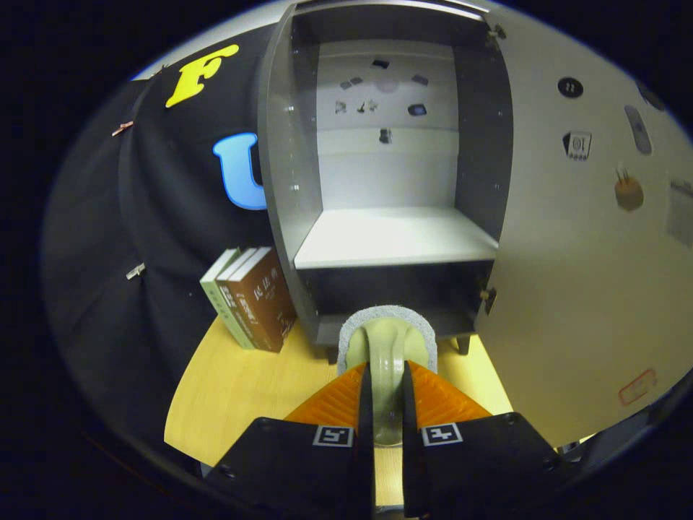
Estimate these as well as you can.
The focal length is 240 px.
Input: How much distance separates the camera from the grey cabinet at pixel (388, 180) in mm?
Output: 540
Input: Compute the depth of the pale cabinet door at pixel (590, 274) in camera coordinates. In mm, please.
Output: 134
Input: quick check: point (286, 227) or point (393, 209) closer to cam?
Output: point (286, 227)
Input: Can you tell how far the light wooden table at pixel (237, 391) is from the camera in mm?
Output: 454
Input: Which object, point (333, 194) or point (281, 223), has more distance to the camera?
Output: point (333, 194)
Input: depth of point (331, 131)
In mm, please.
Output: 482
